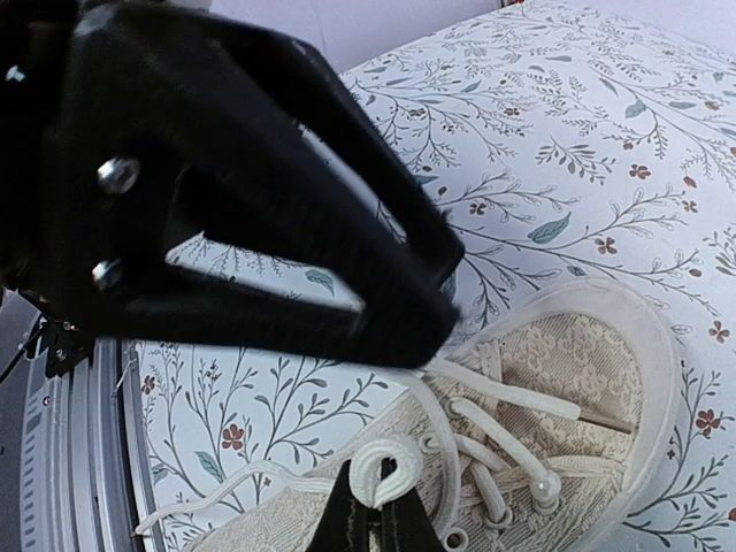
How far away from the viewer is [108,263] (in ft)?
0.203

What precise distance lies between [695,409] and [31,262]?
0.790 feet

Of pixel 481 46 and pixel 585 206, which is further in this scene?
pixel 481 46

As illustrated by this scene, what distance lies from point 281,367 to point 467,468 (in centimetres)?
13.7

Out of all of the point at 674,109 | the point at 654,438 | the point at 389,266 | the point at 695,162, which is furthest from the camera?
the point at 674,109

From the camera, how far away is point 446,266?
0.102m

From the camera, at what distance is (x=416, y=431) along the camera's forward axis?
0.392 ft

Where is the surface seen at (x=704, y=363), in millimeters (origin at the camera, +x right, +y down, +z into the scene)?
(163, 44, 139)

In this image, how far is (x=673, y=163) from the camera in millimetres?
217

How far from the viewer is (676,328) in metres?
0.155

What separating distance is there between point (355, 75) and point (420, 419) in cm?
45.5

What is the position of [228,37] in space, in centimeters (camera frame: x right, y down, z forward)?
(-3.2, -5.3, 7.3)

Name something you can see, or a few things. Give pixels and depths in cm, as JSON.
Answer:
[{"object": "shoe", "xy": [587, 380], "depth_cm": 12.2}]

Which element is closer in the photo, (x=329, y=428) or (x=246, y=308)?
(x=246, y=308)

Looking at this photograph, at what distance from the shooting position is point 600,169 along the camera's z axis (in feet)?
0.774

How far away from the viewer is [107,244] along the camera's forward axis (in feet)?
0.197

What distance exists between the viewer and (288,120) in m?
0.060

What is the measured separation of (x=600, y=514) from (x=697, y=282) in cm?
14.9
